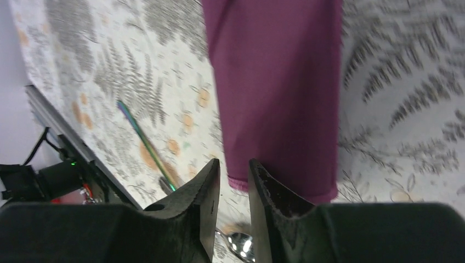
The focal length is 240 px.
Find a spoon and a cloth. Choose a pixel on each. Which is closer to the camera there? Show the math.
Spoon: at (238, 240), depth: about 21.7 cm
Cloth: at (275, 39), depth: about 13.3 cm
Depths: 13.3 < 21.7
Closer to the camera: cloth
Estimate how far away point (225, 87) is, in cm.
16.2
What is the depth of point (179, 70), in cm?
20.8
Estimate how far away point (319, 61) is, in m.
0.12
